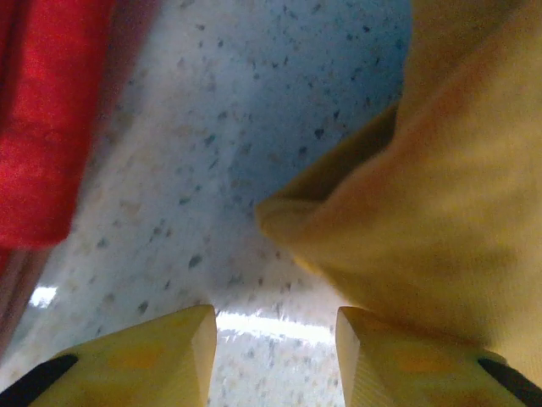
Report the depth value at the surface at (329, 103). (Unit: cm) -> 9.1 centimeters
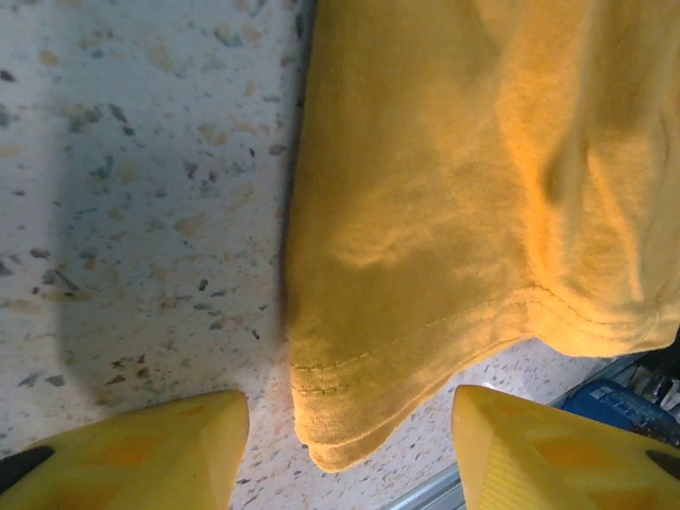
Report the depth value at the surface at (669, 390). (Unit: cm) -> 32.8 centimeters
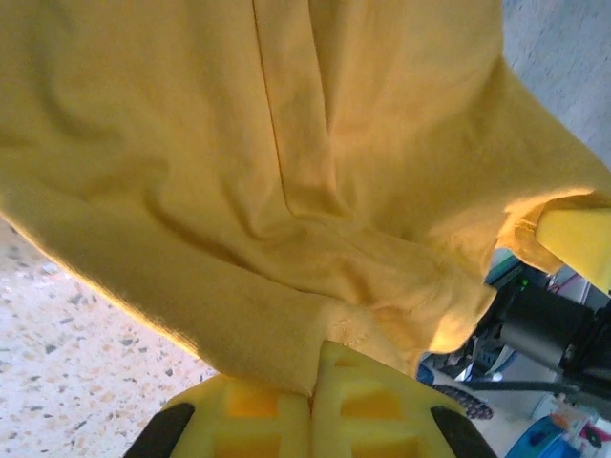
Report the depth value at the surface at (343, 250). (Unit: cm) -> 14.5 centimeters
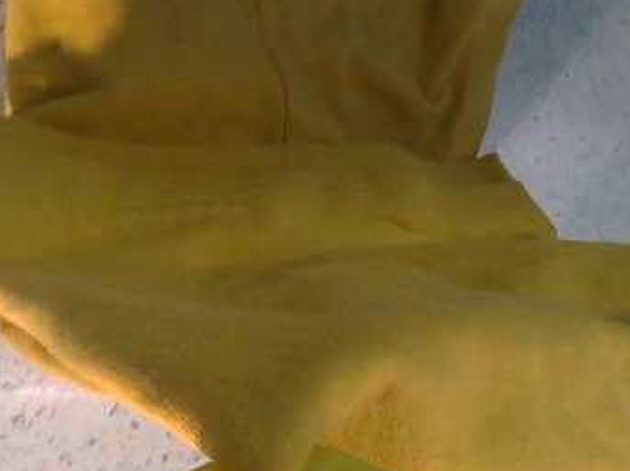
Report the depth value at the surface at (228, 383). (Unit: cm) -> 9.1 centimeters
